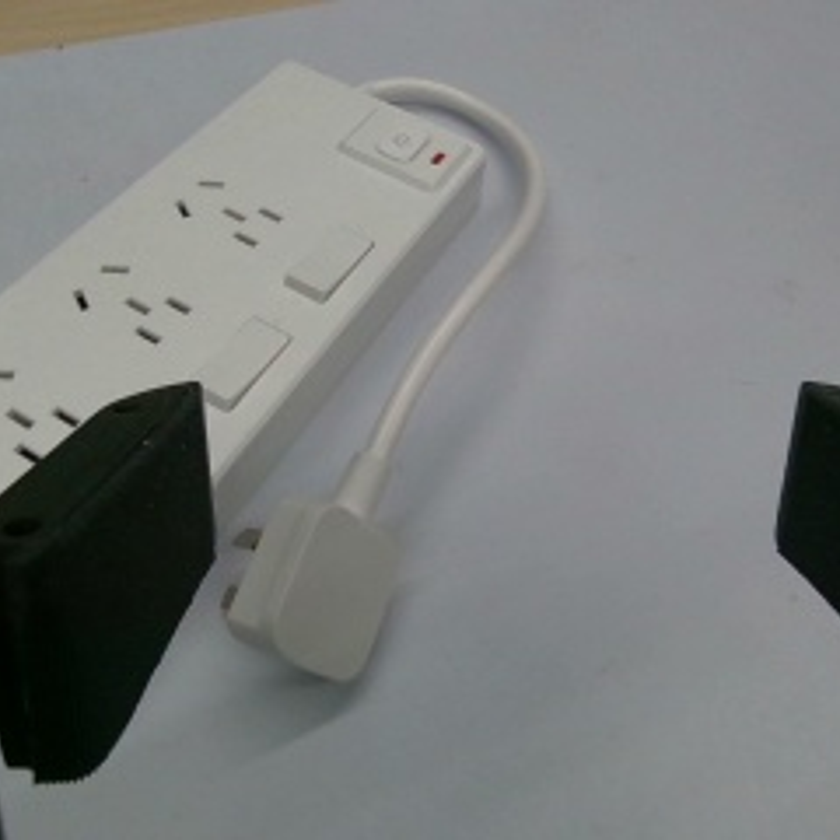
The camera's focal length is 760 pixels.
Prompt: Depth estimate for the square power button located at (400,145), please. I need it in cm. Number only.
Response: 25.7

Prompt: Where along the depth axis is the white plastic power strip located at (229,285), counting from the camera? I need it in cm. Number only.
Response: 22.0

